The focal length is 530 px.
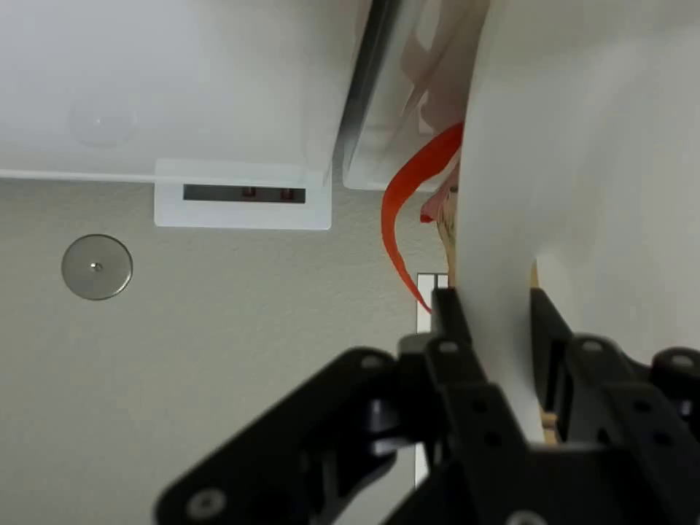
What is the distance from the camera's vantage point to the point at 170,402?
0.884m

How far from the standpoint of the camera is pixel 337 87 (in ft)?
1.285

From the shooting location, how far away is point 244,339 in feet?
2.969

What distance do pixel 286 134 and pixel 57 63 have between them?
19.8 centimetres

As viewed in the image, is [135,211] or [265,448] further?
[135,211]

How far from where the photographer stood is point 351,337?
93.1cm

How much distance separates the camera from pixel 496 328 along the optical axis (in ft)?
0.503

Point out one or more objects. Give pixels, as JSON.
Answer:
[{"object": "detergent jug", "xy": [647, 204]}]

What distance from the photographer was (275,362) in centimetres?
91.1

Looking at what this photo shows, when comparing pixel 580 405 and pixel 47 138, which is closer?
pixel 580 405

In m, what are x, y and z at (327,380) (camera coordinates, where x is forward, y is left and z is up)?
(0.113, 0.005, -0.025)

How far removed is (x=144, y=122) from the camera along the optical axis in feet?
1.668

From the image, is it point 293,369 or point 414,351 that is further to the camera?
point 293,369

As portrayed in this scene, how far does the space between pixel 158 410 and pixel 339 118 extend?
24.69 inches

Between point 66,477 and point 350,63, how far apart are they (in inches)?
31.97

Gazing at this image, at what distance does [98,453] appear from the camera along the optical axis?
2.838 ft

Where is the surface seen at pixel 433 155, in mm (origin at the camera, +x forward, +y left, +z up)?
(444, -70, 90)

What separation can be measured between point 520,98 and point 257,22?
0.198m
